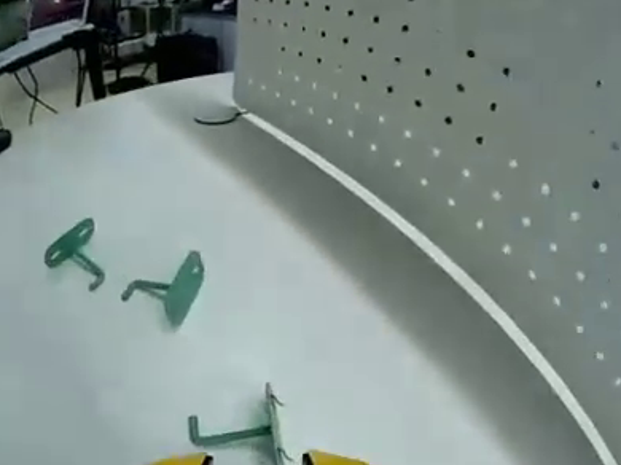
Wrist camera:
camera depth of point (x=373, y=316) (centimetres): 20.1
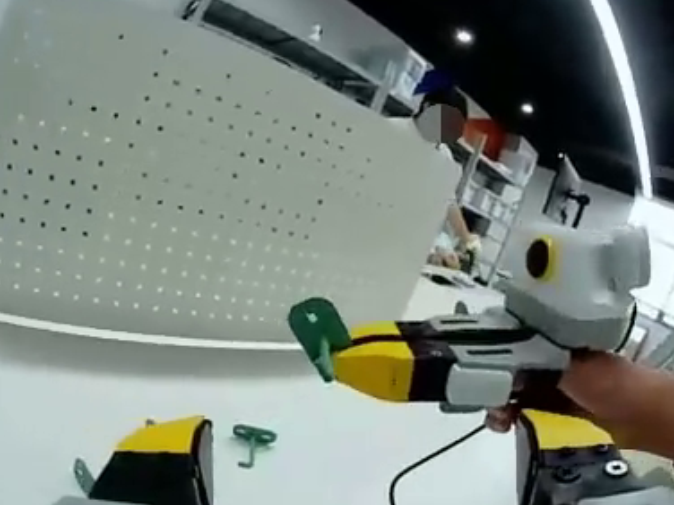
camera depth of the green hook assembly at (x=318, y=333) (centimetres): 18.6
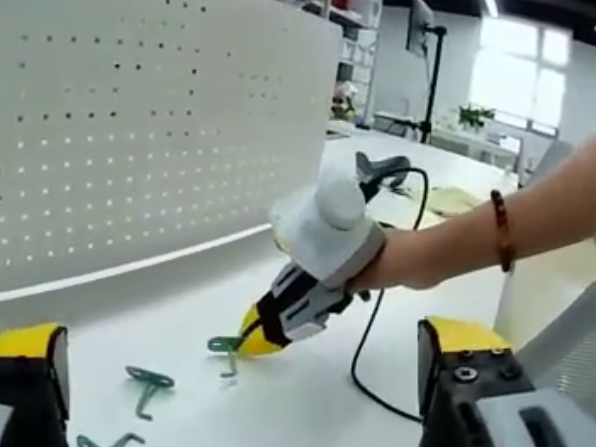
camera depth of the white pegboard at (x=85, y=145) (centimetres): 31.7
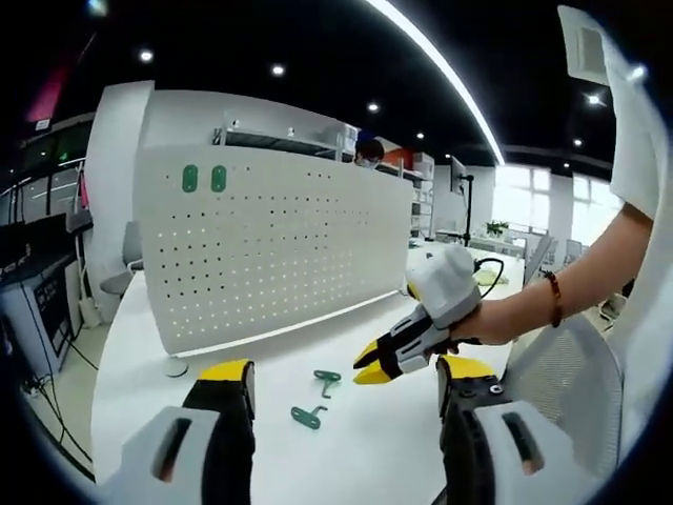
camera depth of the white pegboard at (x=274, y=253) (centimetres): 41.4
